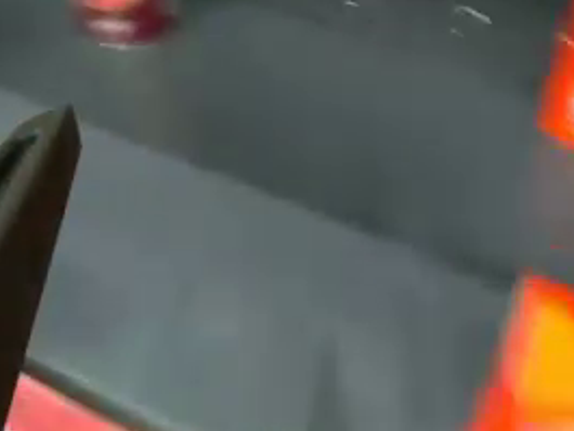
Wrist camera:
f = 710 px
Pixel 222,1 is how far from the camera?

around 48.7 centimetres

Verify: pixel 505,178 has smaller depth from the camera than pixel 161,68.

yes

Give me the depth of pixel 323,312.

around 35.4 centimetres

